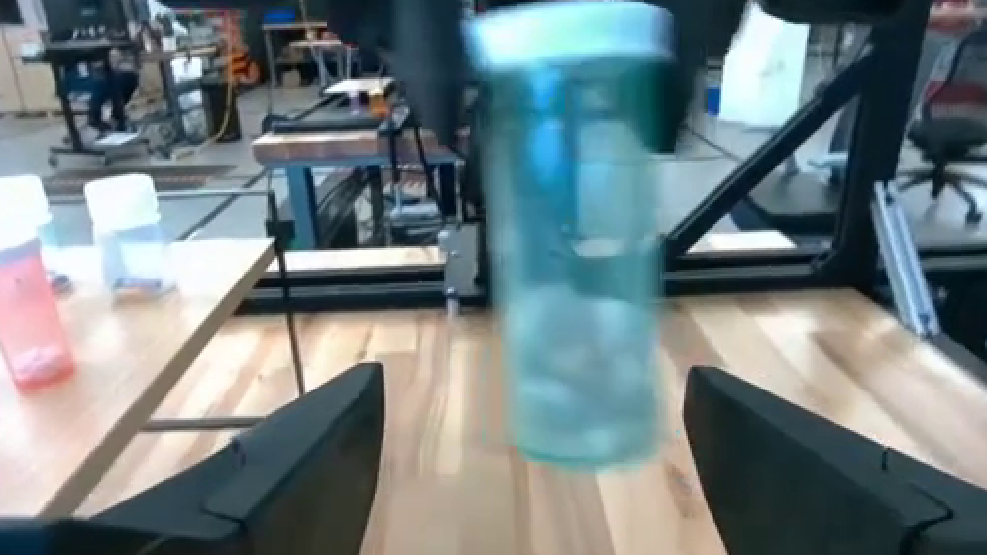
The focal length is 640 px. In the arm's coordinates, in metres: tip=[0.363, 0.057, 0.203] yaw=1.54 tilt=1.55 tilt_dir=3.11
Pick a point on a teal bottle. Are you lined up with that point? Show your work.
Teal bottle: at (579, 238)
Going straight down, the gripper lands at: (549, 396)
Offset right in the picture ≈ 0.004 m
Offset up in the picture ≈ -0.007 m, after correcting for the viewing angle (in raw pixels, the point is above the landing spot)
Picture right, in the arm's axes = (cos(yaw), sin(yaw)) = (cos(1.54), sin(1.54)) = (0.031, 1.000)
Picture up, in the arm's axes = (-sin(yaw), cos(yaw)) = (-1.000, 0.031)
Move = offset right × picture right + offset up × picture up = 0.004 × (0.031, 1.000) + (-0.007) × (-1.000, 0.031) = (0.007, 0.004) m
New position = tip + move = (0.363, 0.057) + (0.007, 0.004) = (0.370, 0.061) m
Length of the move = √(0.007² + 0.004²) = 0.008 m
Lined up (within 0.02 m)? 0.008 < 0.02, so yes
